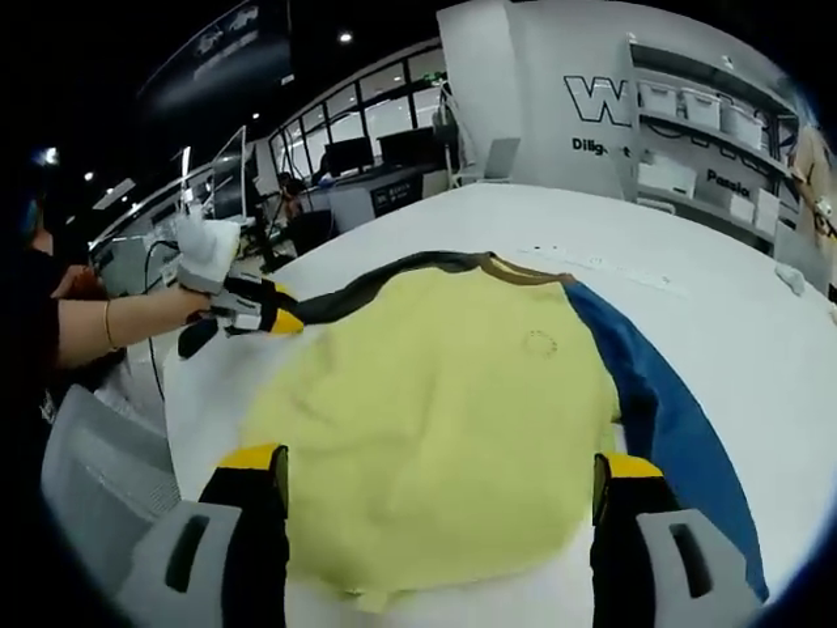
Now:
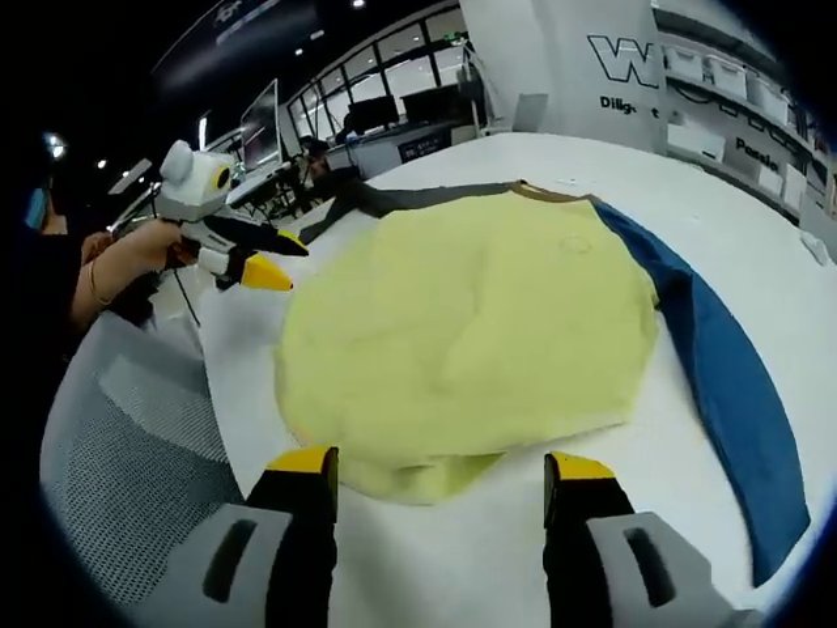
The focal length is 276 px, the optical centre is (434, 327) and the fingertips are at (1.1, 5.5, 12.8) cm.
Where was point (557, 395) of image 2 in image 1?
[497, 536]
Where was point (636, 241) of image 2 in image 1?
[606, 335]
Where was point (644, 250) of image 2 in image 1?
[613, 347]
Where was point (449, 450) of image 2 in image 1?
[386, 587]
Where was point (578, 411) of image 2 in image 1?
[516, 552]
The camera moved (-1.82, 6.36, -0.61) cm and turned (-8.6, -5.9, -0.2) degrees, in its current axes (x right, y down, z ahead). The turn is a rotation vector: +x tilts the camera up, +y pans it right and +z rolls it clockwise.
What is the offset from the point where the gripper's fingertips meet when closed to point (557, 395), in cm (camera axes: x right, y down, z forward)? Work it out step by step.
Match in image 1: (497, 536)
Lens distortion: too large to triangulate
Depth ~ 14.4 cm
Right of the camera ~ 7.1 cm
Down from the camera ~ 4.0 cm
Offset = (right, down, depth) - fingertips = (7.1, 4.0, 14.4) - (1.1, 5.5, 12.8) = (6.0, -1.5, 1.6) cm
Between the fingers? no
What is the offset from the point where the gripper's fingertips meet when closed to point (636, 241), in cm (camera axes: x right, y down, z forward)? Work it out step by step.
Match in image 1: (606, 335)
Lens distortion: too large to triangulate
Depth ~ 22.2 cm
Right of the camera ~ 21.2 cm
Down from the camera ~ -9.0 cm
Offset = (right, down, depth) - fingertips = (21.2, -9.0, 22.2) - (1.1, 5.5, 12.8) = (20.1, -14.5, 9.4) cm
Between the fingers? no
